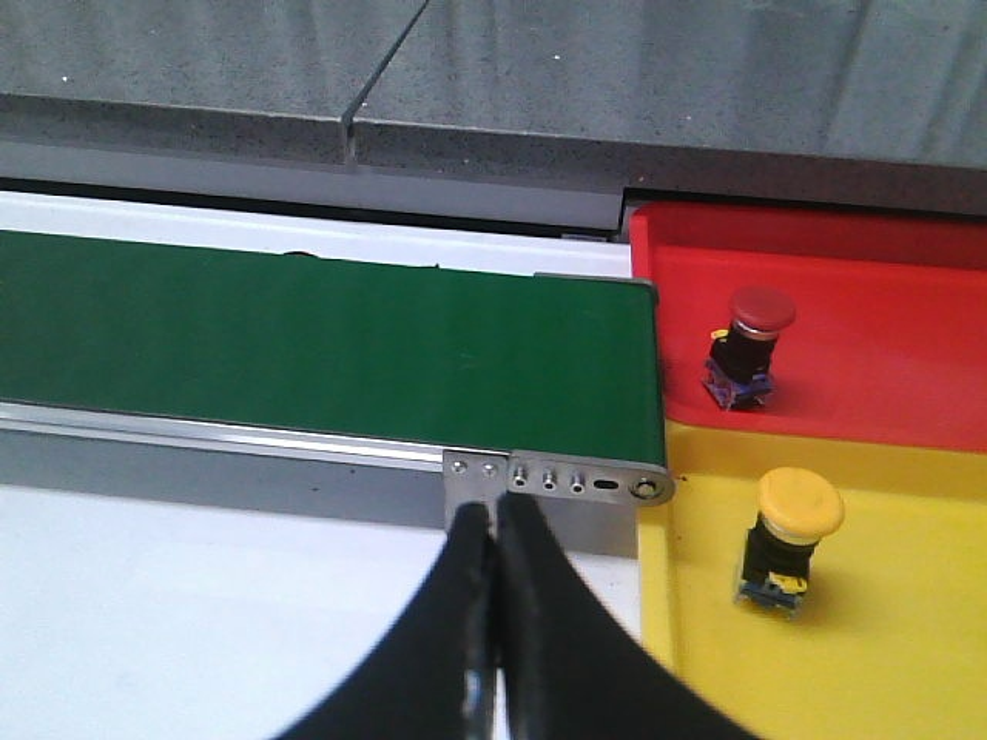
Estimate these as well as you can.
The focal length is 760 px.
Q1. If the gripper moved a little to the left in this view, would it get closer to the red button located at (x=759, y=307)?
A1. no

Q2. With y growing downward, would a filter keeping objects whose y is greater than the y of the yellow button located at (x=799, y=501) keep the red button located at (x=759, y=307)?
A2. no

